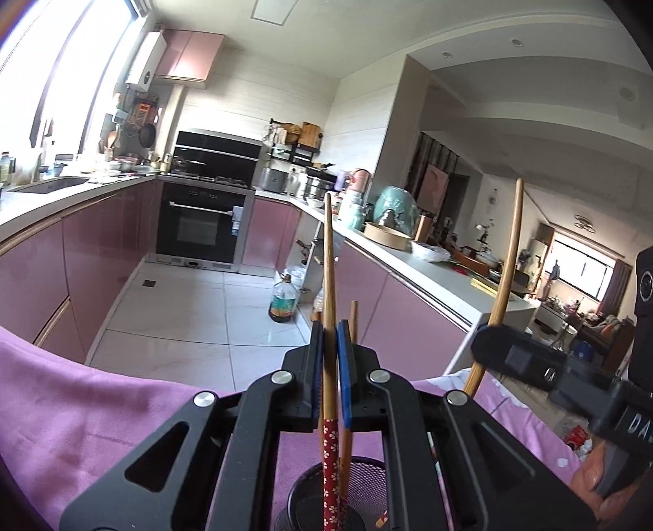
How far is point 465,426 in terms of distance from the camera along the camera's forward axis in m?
0.049

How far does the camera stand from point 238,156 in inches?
85.77

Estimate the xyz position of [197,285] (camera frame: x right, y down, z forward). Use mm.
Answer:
(-1025, 172, 1782)

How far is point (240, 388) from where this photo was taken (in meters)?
1.035

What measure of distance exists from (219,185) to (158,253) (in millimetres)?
802

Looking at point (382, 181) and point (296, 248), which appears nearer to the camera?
point (382, 181)

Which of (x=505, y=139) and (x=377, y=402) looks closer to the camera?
(x=377, y=402)

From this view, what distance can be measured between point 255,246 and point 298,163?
103.9cm

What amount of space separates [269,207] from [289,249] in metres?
0.396

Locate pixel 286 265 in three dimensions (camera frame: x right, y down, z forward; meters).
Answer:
(-0.341, 0.015, 2.047)

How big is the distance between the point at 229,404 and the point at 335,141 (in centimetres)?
246.6

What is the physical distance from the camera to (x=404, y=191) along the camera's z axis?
1523 millimetres

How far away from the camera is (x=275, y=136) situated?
2.301 metres

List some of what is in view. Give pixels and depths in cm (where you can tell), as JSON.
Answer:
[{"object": "chopstick", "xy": [328, 286], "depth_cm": 14.1}, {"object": "purple cloth", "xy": [81, 407]}]

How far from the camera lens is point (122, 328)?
1032 mm

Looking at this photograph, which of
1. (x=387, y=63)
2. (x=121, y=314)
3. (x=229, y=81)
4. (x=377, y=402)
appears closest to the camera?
(x=377, y=402)

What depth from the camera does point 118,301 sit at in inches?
47.45

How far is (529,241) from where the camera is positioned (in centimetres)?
421.0
